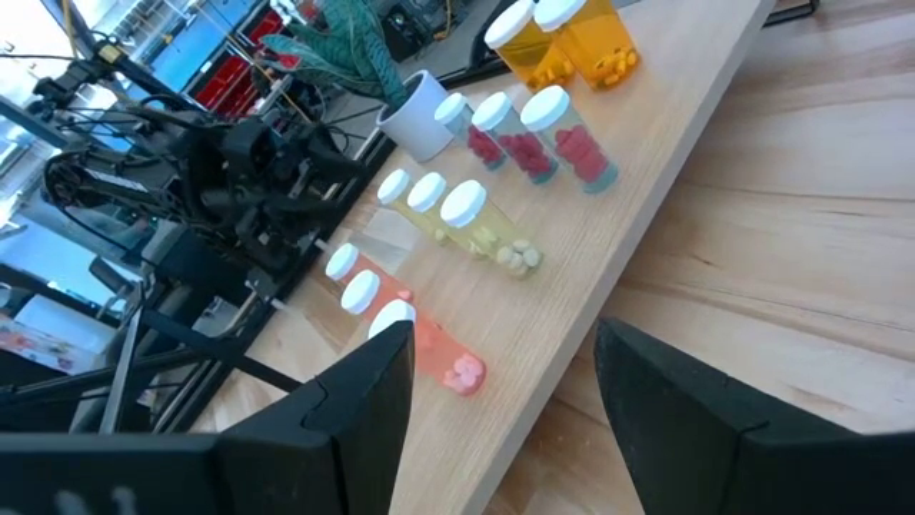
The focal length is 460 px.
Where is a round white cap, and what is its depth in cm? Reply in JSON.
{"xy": [360, 292], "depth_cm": 26.4}
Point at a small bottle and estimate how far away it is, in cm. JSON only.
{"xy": [551, 119], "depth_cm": 24.2}
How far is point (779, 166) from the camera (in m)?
0.255
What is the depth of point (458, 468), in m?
0.229
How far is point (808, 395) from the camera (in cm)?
18.4
